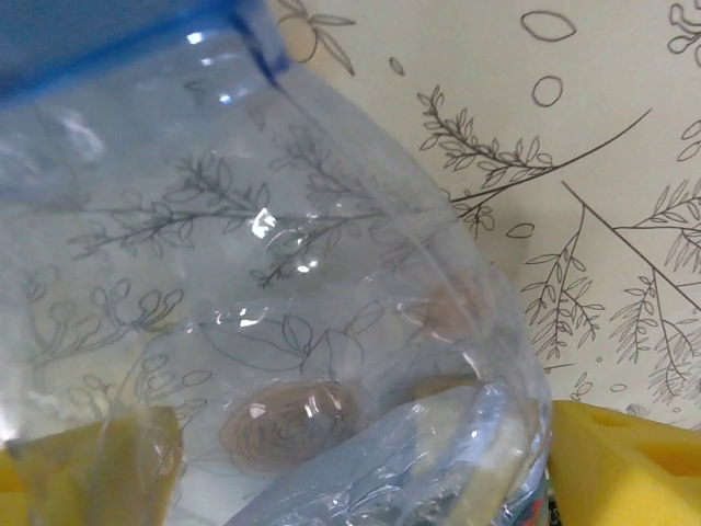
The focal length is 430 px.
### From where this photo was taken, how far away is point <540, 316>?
About 4.5 inches from the camera.

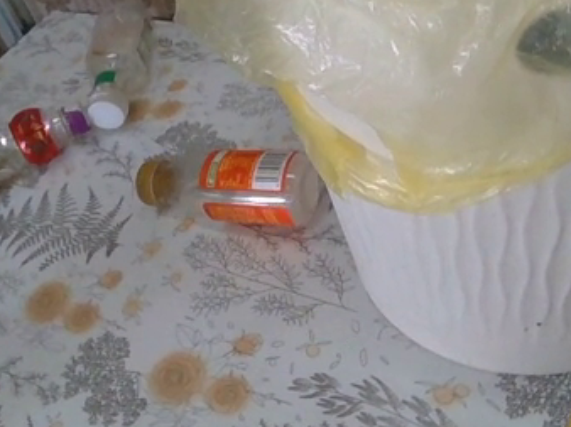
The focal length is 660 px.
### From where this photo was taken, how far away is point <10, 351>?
About 20.1 inches from the camera.

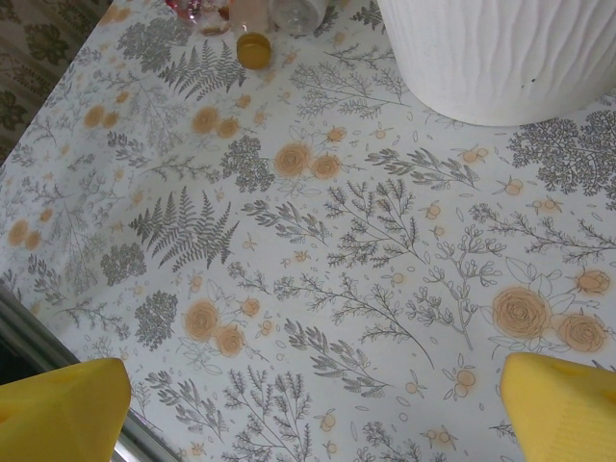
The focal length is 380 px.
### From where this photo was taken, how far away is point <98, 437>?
About 3.2 inches from the camera.

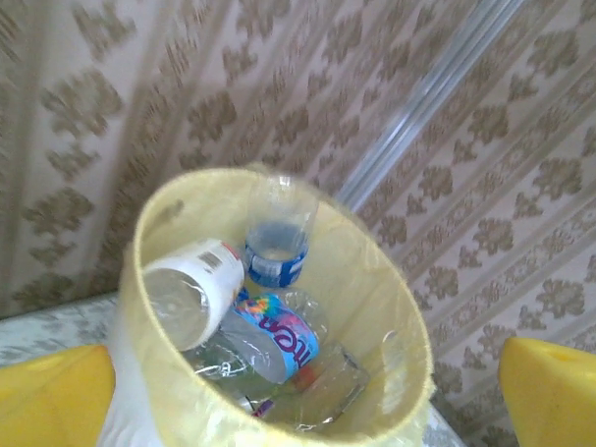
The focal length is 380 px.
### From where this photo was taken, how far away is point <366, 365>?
About 14.8 inches from the camera.

